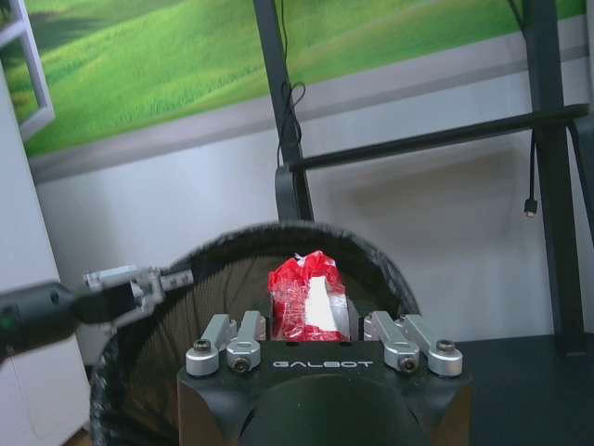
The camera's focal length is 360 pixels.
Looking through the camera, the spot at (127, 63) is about 1.02 m away.
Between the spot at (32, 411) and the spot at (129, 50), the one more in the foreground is the spot at (32, 411).
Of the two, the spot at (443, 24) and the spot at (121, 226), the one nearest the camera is the spot at (443, 24).
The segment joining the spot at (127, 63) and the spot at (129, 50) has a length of 0.03 m.
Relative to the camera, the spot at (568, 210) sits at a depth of 0.72 m.
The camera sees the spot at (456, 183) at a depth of 0.87 m.
